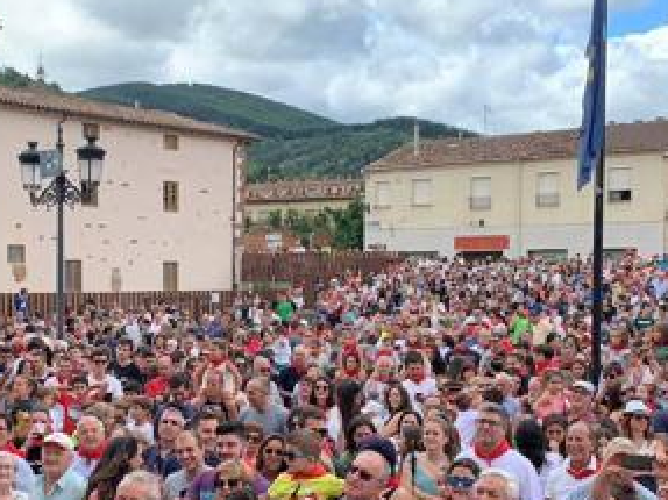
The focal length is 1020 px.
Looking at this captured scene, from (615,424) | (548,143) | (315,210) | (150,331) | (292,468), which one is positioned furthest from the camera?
(315,210)

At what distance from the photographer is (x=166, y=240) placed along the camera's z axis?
33.9 m

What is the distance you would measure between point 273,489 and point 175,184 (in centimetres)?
2951

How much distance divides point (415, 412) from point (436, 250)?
148 ft

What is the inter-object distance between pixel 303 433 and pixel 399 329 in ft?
38.9

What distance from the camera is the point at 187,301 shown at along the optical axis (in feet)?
105

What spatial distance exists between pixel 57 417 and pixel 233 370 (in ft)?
9.82

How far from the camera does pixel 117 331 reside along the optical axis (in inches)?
729

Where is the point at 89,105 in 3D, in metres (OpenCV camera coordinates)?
(-7.82, -4.62, 31.82)

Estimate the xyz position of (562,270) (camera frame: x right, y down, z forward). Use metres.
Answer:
(7.25, 0.67, 33.82)

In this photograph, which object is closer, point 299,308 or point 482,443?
point 482,443

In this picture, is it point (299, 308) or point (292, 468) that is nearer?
point (292, 468)

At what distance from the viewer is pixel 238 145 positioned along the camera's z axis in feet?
120

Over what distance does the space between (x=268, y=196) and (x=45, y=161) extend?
5726cm

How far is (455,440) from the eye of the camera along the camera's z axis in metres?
7.03

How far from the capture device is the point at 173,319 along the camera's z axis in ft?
75.5

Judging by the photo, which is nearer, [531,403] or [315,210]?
[531,403]

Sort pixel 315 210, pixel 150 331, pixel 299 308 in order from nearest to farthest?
1. pixel 150 331
2. pixel 299 308
3. pixel 315 210

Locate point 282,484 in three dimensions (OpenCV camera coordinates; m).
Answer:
(-0.28, 1.26, 5.47)

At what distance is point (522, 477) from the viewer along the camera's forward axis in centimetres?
644

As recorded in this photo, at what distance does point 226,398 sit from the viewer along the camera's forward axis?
8775 millimetres

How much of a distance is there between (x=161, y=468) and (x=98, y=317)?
58.8 feet

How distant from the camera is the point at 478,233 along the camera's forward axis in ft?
171
